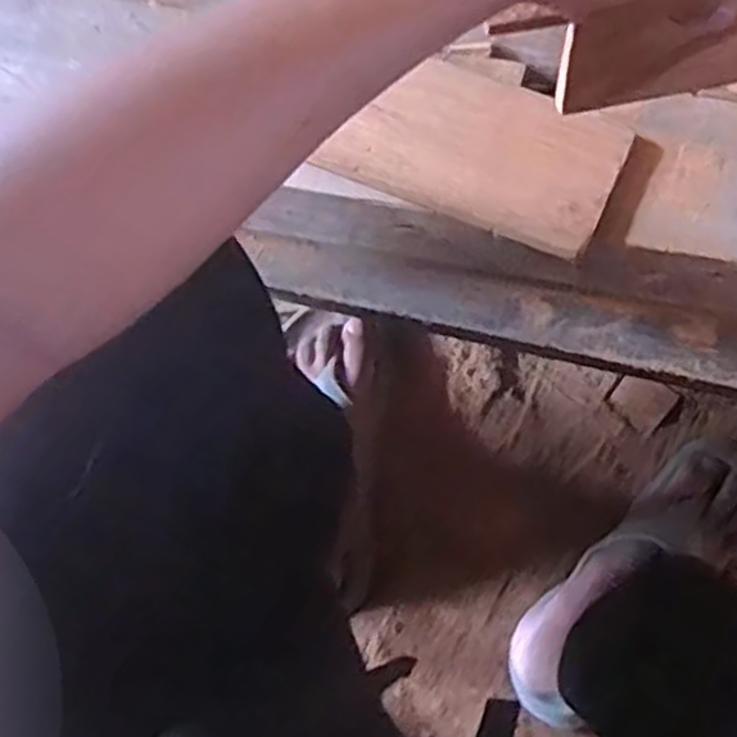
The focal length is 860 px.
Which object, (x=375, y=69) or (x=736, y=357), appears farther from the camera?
(x=736, y=357)

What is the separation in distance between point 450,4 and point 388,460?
0.561 m

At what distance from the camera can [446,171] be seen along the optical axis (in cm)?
49.9

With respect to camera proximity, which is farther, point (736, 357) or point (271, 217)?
point (271, 217)

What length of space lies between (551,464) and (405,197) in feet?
1.330

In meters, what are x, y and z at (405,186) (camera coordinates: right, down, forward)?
(0.023, -0.106, 0.494)

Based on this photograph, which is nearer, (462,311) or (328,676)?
(462,311)

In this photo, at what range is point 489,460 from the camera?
2.699ft

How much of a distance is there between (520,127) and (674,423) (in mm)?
389

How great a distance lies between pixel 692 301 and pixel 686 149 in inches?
3.72

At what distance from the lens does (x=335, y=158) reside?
0.503m

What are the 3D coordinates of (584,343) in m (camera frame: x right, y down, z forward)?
(0.135, -0.015, 0.520)

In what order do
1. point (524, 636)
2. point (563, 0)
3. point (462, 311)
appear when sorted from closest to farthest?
1. point (563, 0)
2. point (462, 311)
3. point (524, 636)

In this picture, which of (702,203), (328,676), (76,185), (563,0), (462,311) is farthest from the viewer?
(328,676)

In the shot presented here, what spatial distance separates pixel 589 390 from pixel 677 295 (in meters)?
0.328

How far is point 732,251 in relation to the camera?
1.478 feet

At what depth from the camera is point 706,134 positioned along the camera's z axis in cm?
49.4

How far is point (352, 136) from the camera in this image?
1.672 ft

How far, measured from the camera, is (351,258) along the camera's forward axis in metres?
0.545

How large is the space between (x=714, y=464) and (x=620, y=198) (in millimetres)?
361

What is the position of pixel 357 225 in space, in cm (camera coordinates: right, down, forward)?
(-0.4, -8.8, 52.3)

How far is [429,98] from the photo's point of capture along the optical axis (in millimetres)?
523

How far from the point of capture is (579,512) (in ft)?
2.645
